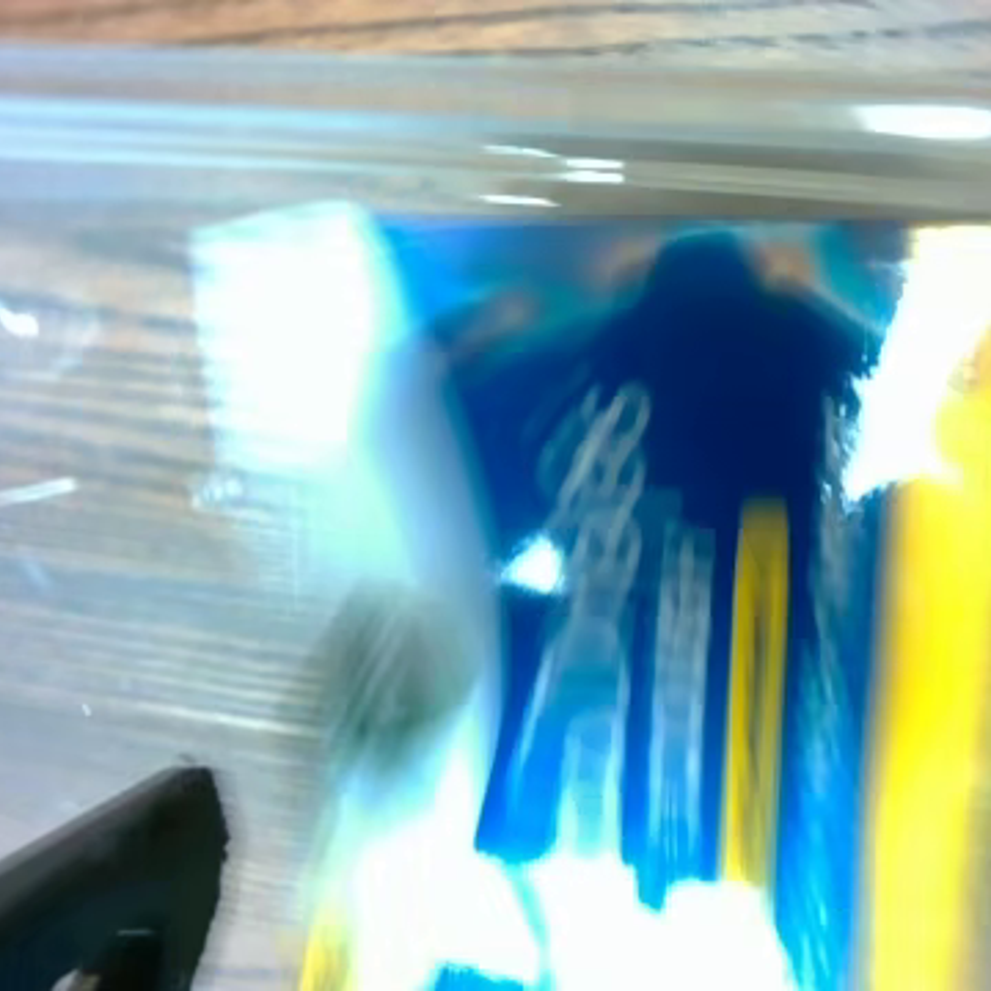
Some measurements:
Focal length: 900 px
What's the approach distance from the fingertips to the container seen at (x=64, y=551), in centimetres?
10.4

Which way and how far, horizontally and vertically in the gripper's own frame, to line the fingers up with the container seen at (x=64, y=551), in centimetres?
left 12.2 and down 2.4

